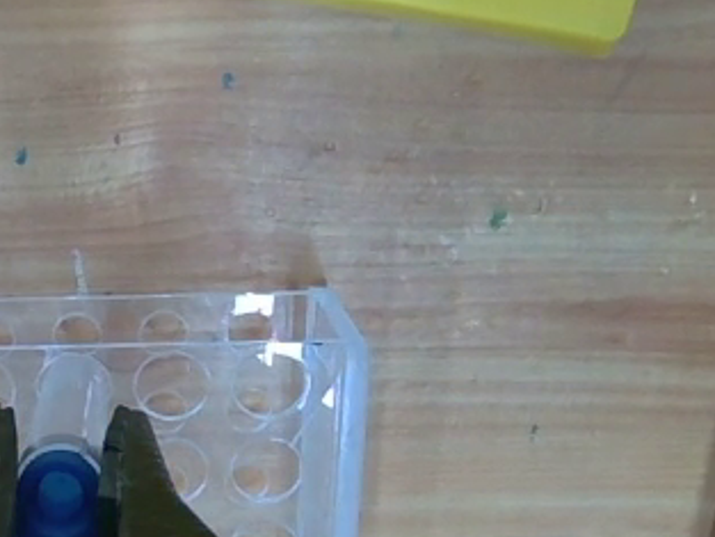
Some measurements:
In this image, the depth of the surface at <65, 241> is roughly 20.6 centimeters.
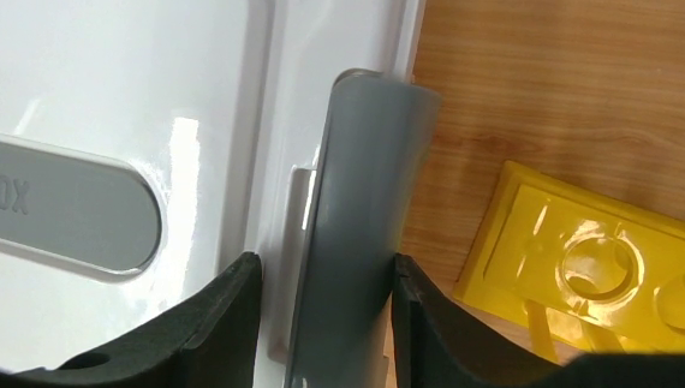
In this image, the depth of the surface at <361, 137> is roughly 12.7 centimeters.
